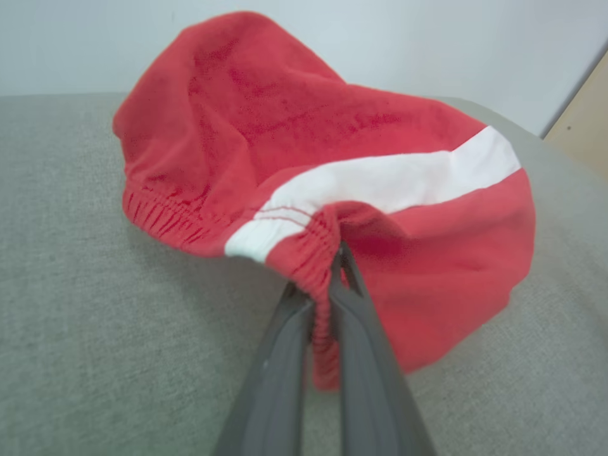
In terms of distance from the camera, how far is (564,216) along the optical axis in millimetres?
316

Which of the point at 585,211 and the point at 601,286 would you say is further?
the point at 585,211

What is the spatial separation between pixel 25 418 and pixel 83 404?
1.7cm

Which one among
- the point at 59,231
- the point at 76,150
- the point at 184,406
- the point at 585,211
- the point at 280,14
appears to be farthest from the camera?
the point at 280,14

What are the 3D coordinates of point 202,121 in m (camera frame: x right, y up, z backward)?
(-0.045, 0.048, -0.144)

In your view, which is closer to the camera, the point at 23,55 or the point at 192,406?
the point at 192,406

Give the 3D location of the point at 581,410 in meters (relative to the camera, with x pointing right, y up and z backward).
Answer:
(0.158, -0.104, -0.156)

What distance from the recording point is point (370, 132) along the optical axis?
17.7 centimetres

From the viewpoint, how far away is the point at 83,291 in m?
0.13

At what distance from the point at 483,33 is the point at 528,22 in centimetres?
13.8

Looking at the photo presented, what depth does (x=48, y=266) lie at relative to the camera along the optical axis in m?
0.14

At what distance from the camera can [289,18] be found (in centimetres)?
46.5

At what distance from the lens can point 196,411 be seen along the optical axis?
11.3 cm

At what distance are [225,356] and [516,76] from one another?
981mm

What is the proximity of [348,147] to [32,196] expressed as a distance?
16.7cm

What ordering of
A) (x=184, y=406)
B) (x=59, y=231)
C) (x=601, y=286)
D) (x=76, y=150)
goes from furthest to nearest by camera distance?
(x=601, y=286), (x=76, y=150), (x=59, y=231), (x=184, y=406)

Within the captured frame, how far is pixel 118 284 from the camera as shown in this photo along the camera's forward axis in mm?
138

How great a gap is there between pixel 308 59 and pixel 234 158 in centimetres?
6.8

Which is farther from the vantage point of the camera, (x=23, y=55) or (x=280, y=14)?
(x=280, y=14)

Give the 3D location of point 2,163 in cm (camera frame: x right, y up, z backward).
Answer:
(-16.6, 3.6, -17.3)

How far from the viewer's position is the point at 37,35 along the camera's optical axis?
0.35 m

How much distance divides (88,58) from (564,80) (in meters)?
1.19

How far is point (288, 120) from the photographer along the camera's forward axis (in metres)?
0.16
